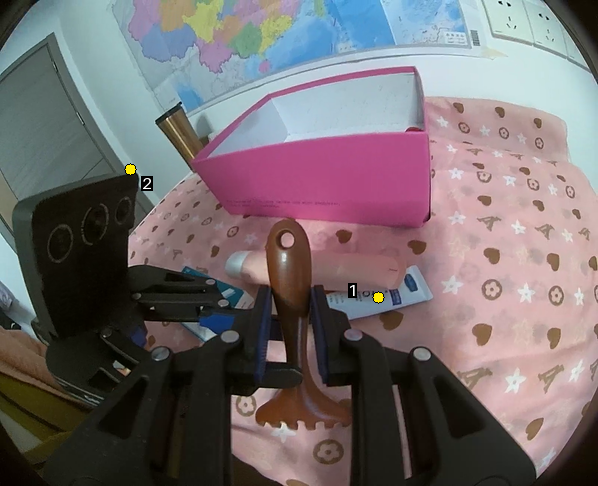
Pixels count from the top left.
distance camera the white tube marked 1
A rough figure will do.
~161 mm
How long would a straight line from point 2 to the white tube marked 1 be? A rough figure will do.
~1561 mm
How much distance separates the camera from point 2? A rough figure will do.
~1176 mm
